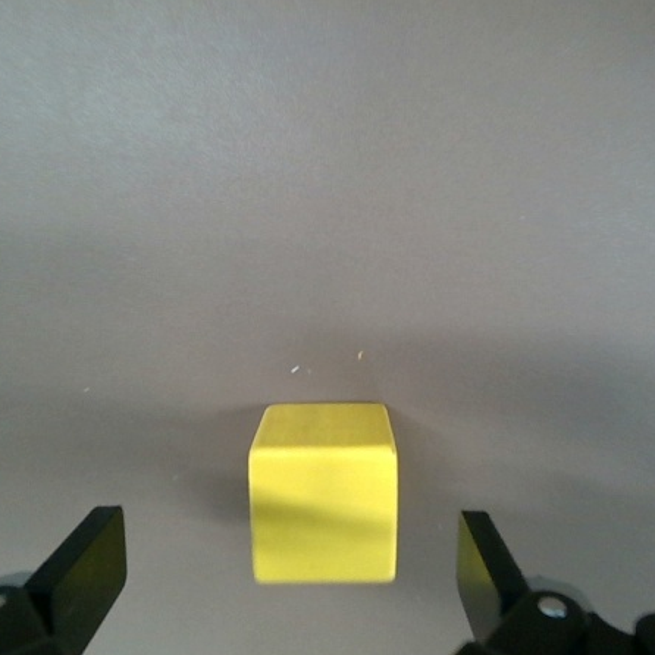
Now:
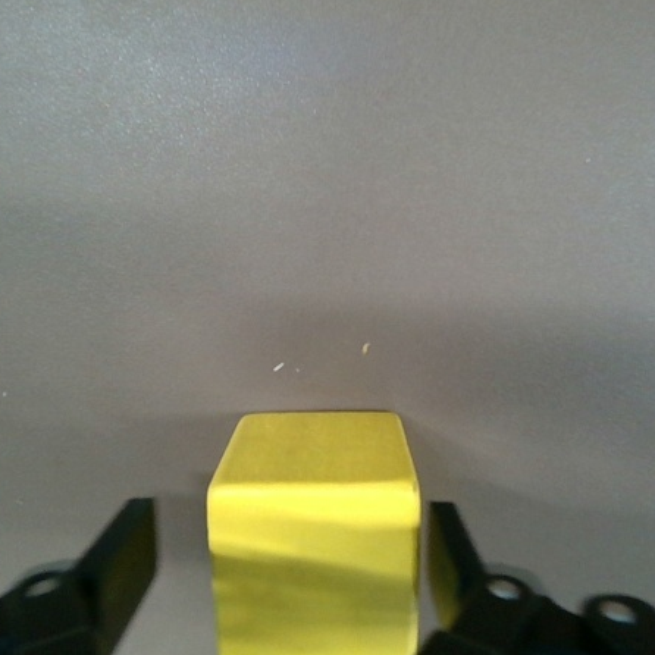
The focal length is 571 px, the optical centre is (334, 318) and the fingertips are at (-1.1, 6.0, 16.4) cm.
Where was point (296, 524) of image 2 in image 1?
[310, 476]
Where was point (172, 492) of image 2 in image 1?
[213, 464]
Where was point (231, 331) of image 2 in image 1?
[259, 342]
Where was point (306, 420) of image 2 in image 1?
[315, 408]
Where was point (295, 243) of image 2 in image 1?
[307, 276]
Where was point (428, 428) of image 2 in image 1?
[408, 416]
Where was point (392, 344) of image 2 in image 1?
[381, 352]
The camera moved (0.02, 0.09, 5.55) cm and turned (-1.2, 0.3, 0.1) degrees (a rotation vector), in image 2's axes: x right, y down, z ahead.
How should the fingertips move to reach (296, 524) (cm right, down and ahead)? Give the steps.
Same point in image 1: (310, 476)
Lens distortion: small
With the camera's turn undone = (310, 476) rotated by (1.2, -0.3, -0.1) degrees = (307, 463)
Parallax in y = 463 - 524 = -61 px
Pixels from centre = 463 - 318 = 145 px
Depth = (focal length * move down - pixels from centre * move ahead) / parallax = (571 * 0.09 - 145 * 5.55) / (-61) = (51.39 - 804.75) / (-61) = -753.36 / (-61) = 12.4 cm
Right of the camera = (x - centre x) * depth / focal length = (296 - 334) * 12.4 / 571 = -0.8 cm
Down from the camera = (y - centre y) * depth / focal length = (524 - 318) * 12.4 / 571 = 4.5 cm
Offset = (right, down, depth) - fingertips = (-0.8, 4.5, 12.4) - (-1.1, 6.0, 16.4) = (0.3, -1.5, -4.0) cm
Between the fingers? no
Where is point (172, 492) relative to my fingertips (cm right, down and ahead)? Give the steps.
Same point in image 1: (213, 464)
Lens distortion: small
With the camera's turn undone = (213, 464) rotated by (1.2, -0.3, -0.1) degrees = (211, 452)
Parallax in y = 452 - 492 = -40 px
Pixels from centre = 452 - 318 = 134 px
Depth = (focal length * move down - pixels from centre * move ahead) / parallax = (571 * 0.09 - 134 * 5.55) / (-40) = (51.39 - 743.7) / (-40) = -692.31 / (-40) = 17.3 cm
Right of the camera = (x - centre x) * depth / focal length = (172 - 334) * 17.3 / 571 = -4.9 cm
Down from the camera = (y - centre y) * depth / focal length = (492 - 318) * 17.3 / 571 = 5.3 cm
Offset = (right, down, depth) - fingertips = (-4.9, 5.3, 17.3) - (-1.1, 6.0, 16.4) = (-3.8, -0.7, 0.9) cm
Between the fingers? maybe
